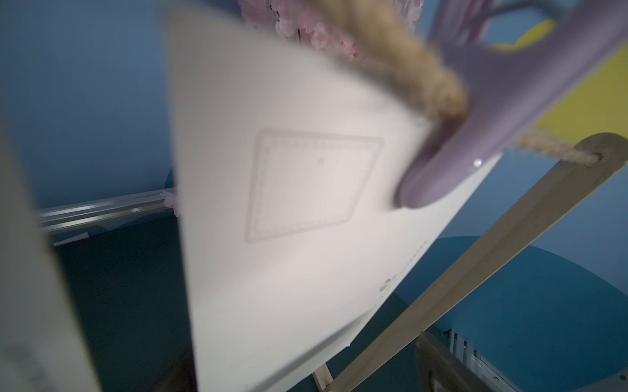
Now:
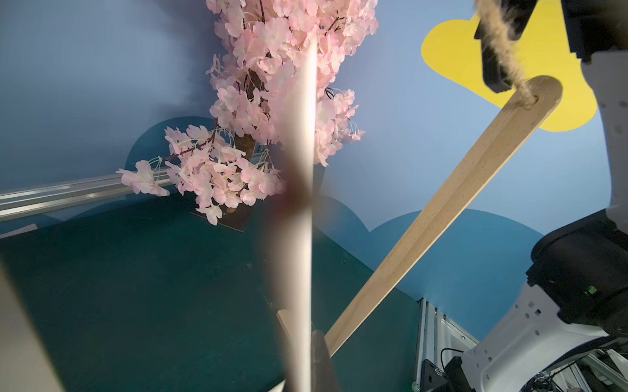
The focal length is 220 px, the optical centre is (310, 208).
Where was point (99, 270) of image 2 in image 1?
[137, 280]
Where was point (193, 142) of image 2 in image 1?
hidden
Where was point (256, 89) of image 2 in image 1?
hidden
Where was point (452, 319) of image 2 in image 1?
[485, 357]
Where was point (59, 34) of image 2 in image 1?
[121, 71]
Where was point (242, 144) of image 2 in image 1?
hidden
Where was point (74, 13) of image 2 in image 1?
[135, 52]
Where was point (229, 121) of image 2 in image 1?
hidden
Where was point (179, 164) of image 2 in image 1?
hidden
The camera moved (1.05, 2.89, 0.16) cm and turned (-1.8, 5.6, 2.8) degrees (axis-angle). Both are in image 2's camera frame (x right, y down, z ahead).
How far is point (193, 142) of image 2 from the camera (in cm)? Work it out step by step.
Match in image 1: hidden, so can't triangulate
Depth: about 33.0 cm
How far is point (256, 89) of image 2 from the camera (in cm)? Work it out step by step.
Match in image 1: hidden, so can't triangulate
Depth: about 37.7 cm
